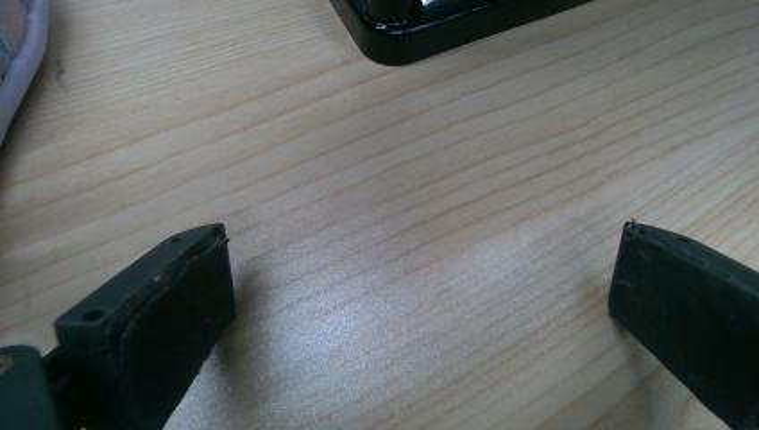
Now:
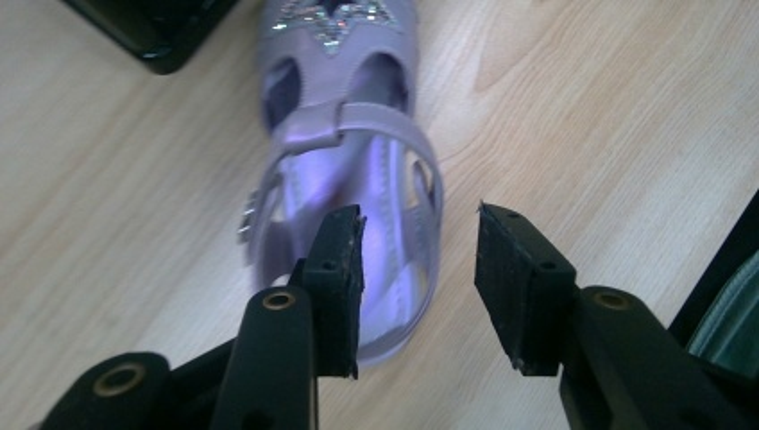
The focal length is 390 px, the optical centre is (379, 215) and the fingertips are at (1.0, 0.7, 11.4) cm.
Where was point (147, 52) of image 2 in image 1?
[379, 22]
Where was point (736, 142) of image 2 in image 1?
out of view
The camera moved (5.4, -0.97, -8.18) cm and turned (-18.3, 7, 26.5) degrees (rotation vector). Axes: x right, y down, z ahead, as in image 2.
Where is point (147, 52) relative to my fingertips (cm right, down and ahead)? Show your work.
In image 1: (379, 22)
Lens distortion: small
With the camera's turn undone = (379, 22) rotated by (18.3, -7, -26.5) degrees = (182, -132)
Shift in y = -132 - 52 = -184 px
Pixels from centre = -132 - 215 = -347 px
Depth = (focal length · move down - pixels from centre · move ahead) / shift = (390 · (-0.97) - (-347) · (-8.18)) / (-184) = (-378.3 - 2838.46) / (-184) = -3216.76 / (-184) = 17.5 cm
Right of the camera = (x - centre x) · depth / focal length = (147 - 379) · 17.5 / 390 = -10.4 cm
Down from the camera = (y - centre y) · depth / focal length = (52 - 215) · 17.5 / 390 = -7.3 cm
Offset = (right, down, depth) - fingertips = (-10.4, -7.3, 17.5) - (1.0, 0.7, 11.4) = (-11.4, -8.0, 6.1) cm
Would the fingertips close on that exact spot? no
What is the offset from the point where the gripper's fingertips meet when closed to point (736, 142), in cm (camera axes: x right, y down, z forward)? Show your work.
In image 1: out of view, so can't triangulate
Estimated depth ≈ 17.7 cm
Right of the camera ≈ 16.4 cm
Down from the camera ≈ -3.3 cm
Offset = (right, down, depth) - fingertips = (16.4, -3.3, 17.7) - (1.0, 0.7, 11.4) = (15.4, -4.0, 6.3) cm
Would the fingertips close on that exact spot? no
